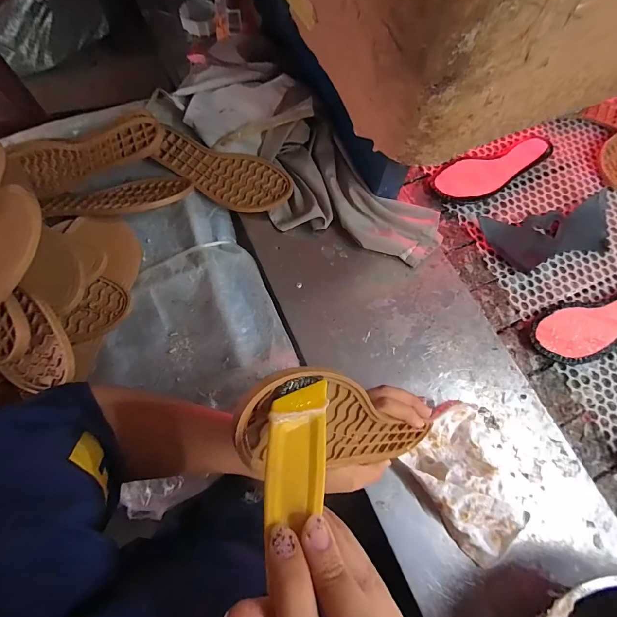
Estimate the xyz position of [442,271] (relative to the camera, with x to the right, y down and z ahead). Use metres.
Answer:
(0.180, -0.051, 0.443)

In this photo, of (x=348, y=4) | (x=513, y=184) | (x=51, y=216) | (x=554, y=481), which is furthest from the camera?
(x=513, y=184)

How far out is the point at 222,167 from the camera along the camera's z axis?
0.469 m

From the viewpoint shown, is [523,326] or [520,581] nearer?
[520,581]

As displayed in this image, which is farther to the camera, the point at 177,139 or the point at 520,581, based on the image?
the point at 177,139

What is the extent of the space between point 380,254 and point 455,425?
22.8 cm

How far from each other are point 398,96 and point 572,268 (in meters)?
0.375

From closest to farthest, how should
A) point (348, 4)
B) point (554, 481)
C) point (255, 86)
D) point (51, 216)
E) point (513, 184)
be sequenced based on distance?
point (348, 4), point (554, 481), point (51, 216), point (255, 86), point (513, 184)

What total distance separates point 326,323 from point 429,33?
0.946 feet

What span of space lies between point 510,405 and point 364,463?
208mm

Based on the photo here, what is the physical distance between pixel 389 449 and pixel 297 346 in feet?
0.488

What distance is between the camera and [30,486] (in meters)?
0.190

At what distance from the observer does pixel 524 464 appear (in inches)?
14.61

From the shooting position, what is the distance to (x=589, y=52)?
0.324 metres

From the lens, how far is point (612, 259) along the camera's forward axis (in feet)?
1.614

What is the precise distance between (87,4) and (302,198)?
0.694 meters

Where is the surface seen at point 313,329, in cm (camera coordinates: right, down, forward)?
(0.6, 2.5, 40.7)

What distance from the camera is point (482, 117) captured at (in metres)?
0.339

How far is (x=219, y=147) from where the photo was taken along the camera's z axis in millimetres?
481

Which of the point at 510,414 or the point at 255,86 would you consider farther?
the point at 255,86

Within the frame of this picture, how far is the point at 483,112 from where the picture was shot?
1.091 ft

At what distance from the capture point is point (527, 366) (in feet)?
1.430

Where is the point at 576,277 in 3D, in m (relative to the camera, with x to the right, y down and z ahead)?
(0.389, -0.045, 0.479)
